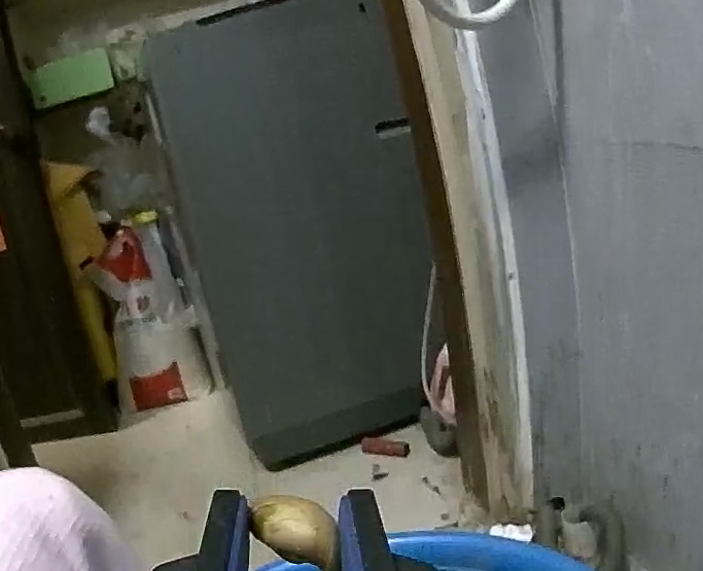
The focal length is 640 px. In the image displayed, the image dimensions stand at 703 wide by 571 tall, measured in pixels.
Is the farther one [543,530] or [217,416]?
[217,416]

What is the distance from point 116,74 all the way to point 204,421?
1025 millimetres

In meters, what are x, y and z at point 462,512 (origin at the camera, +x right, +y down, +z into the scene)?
(0.190, 0.370, 0.987)

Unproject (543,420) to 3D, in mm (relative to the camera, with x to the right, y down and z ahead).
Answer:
(286, 192, 886)

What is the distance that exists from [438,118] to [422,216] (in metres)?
0.401

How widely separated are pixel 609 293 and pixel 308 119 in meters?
0.597

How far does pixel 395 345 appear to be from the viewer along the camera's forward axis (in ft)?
3.992

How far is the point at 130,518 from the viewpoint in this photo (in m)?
1.147

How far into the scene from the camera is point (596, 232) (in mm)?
753

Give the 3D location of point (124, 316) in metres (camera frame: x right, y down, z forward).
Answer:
(-0.594, 0.076, 1.584)

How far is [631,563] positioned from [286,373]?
0.695 m

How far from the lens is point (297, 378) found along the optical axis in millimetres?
1180

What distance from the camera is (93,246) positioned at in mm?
1574

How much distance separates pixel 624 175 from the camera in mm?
671

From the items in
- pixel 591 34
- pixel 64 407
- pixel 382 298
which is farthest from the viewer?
pixel 64 407

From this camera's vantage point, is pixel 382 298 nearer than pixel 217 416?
Yes

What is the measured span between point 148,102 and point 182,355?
2.544ft

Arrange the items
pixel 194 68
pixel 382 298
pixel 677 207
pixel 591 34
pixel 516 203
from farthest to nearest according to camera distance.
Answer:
pixel 382 298 → pixel 194 68 → pixel 516 203 → pixel 591 34 → pixel 677 207

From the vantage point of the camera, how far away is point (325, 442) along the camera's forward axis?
1.235 m

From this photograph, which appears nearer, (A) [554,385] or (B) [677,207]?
(B) [677,207]

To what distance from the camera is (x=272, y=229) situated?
1.100 metres

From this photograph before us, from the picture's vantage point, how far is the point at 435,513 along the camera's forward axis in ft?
3.279

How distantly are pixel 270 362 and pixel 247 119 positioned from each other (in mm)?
441
